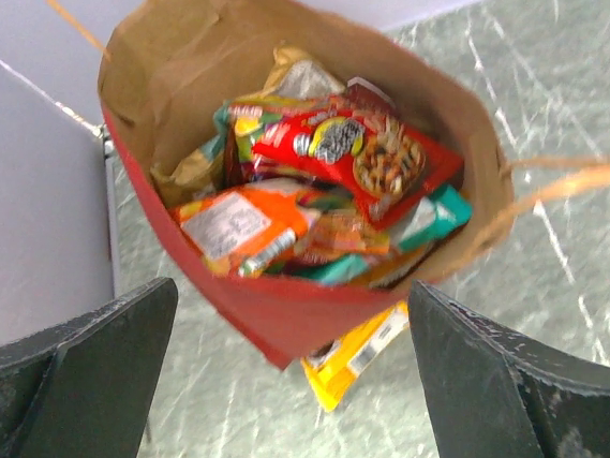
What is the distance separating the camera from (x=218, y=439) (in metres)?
0.449

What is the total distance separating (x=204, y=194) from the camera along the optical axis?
0.398m

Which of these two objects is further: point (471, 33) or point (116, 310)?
point (471, 33)

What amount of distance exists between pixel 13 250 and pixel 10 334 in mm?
86

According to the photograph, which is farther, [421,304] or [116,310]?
[421,304]

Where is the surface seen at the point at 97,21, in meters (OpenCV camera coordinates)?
(-0.230, -0.229, 0.467)

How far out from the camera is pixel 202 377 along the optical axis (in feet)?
1.554

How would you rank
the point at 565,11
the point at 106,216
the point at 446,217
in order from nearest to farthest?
1. the point at 446,217
2. the point at 565,11
3. the point at 106,216

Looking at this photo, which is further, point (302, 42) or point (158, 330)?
point (302, 42)

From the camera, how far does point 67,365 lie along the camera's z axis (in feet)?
0.271

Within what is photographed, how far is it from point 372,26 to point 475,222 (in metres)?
0.380

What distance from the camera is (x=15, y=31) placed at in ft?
1.498

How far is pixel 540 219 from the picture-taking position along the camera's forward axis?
44.7 centimetres

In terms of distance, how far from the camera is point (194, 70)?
405mm

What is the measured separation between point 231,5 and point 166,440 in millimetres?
450

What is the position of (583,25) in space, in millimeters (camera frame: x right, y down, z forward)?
(336, -245, 503)

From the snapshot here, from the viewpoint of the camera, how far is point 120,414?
10.6 centimetres

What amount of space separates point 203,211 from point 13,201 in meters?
0.255

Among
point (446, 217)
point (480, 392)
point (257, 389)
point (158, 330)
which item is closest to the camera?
point (480, 392)

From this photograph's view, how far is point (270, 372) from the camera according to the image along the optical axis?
45.9 centimetres

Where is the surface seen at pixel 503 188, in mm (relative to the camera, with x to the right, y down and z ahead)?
(107, -22, 225)

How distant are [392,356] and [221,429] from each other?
0.665 feet

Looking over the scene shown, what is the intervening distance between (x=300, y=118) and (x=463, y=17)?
1.136 feet
